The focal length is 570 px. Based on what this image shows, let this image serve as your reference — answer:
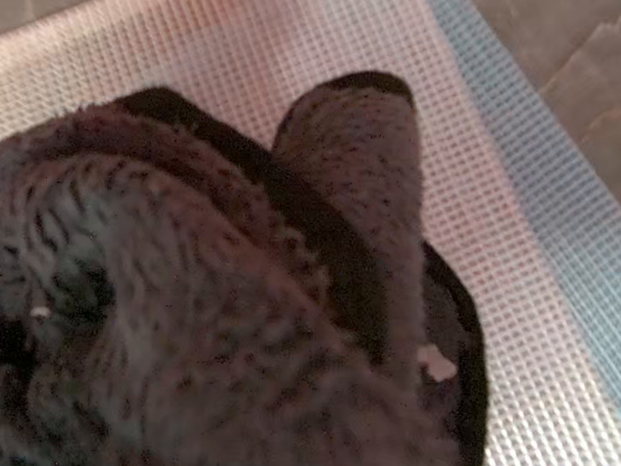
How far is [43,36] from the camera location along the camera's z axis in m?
0.178

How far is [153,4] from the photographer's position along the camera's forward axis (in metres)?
0.187

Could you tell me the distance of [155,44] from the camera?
7.34 inches

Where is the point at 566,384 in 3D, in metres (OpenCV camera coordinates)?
(0.074, 0.041, 0.210)

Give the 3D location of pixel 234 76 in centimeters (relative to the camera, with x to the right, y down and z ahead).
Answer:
(-2.6, -5.0, 19.2)

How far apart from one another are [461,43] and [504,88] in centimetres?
2.0

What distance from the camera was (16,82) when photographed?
17.6 centimetres

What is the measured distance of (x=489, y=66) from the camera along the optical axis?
0.691 feet

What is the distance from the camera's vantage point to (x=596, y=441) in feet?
0.693

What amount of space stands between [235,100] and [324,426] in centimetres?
14.4

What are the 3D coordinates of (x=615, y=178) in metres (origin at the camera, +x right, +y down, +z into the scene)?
(0.097, -0.019, 0.217)

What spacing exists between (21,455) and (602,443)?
0.604 ft

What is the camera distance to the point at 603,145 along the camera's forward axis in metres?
0.217

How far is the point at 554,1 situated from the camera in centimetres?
21.7

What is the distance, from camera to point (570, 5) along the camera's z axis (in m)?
0.218
